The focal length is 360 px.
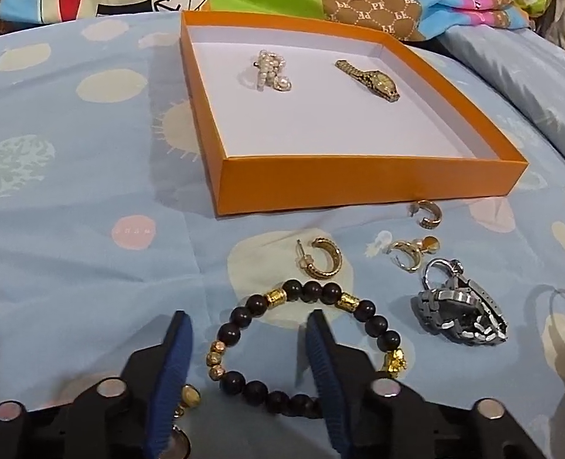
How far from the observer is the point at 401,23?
40.2 cm

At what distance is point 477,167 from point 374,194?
0.070 m

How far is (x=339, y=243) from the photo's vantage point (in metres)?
0.164

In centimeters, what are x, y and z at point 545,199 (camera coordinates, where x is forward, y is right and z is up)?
(24.0, 21.9, 2.3)

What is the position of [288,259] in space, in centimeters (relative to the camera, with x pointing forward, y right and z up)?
(15.1, 0.2, -1.3)

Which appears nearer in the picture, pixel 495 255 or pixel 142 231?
pixel 142 231

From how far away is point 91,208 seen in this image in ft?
0.480

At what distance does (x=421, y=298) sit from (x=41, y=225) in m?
0.168

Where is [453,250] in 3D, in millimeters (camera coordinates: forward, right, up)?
(177, 91, -11)

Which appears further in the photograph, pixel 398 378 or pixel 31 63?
pixel 31 63

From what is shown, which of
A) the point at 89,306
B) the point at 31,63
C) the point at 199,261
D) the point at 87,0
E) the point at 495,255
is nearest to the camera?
the point at 89,306

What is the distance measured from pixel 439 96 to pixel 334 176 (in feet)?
0.606

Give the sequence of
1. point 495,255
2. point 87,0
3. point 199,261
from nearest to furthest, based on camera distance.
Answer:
1. point 199,261
2. point 495,255
3. point 87,0

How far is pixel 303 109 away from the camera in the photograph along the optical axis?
9.14 inches

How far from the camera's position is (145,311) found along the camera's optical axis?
12.3 cm

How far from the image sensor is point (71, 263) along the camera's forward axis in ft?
0.417

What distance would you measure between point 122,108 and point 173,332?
15.7cm

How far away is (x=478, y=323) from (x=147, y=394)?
0.443ft

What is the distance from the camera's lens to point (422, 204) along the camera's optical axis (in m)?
0.189

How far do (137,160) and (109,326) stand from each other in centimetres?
9.1

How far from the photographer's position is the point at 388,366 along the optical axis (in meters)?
0.126

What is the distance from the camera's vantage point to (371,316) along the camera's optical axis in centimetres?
13.9

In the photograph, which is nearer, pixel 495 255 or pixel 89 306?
pixel 89 306
